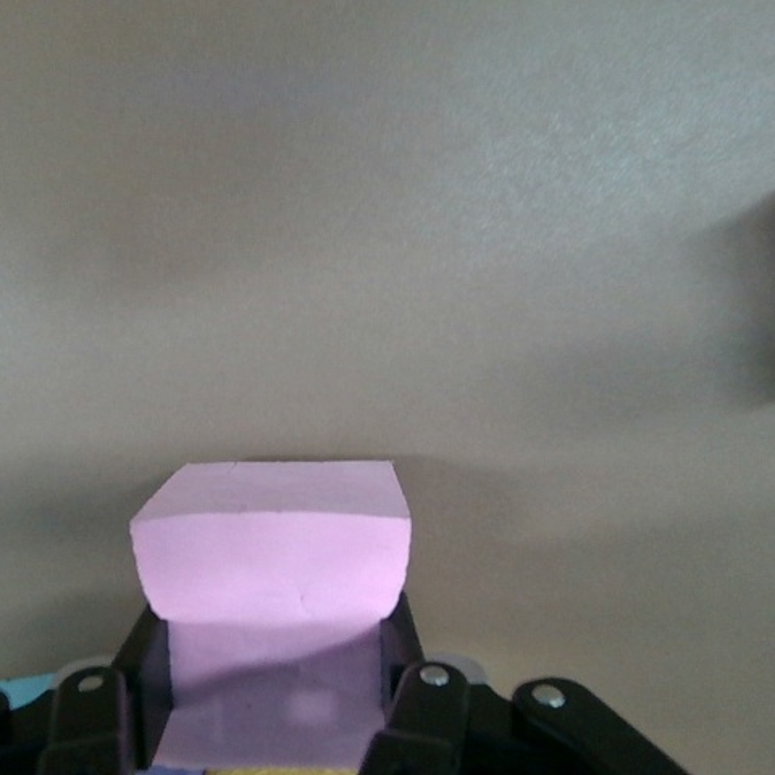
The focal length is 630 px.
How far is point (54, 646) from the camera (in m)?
0.234
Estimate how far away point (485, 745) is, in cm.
10.4
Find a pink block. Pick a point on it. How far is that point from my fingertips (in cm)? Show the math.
Where the fingertips would meet: at (279, 617), depth ≈ 16.4 cm
Pink block: at (272, 564), depth ≈ 13.2 cm
Forward = object depth - fingertip depth = 13.2 - 16.4 = -3.2 cm
Right of the fingertips ≈ 0.1 cm
Down from the fingertips ≈ -2.3 cm
Distance = √(forward² + right² + down²) = √((-3.2)² + 0.1² + (-2.3)²) = 3.9 cm
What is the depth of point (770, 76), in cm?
19.4
